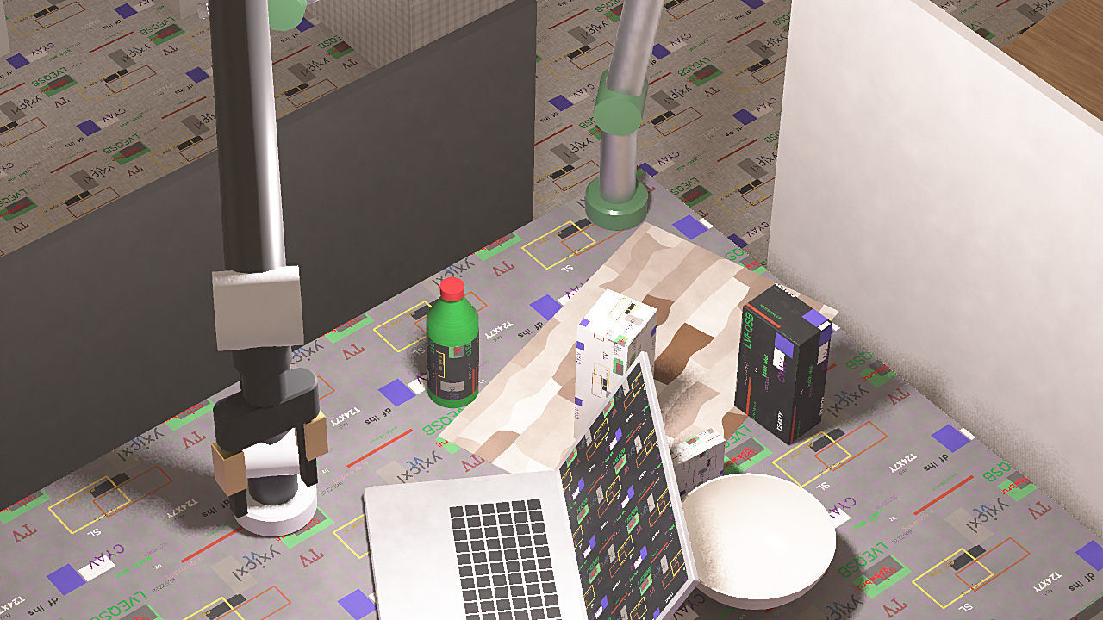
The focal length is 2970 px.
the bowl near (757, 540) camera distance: 359 centimetres.
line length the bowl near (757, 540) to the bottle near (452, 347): 44 centimetres.
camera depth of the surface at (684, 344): 383 centimetres.
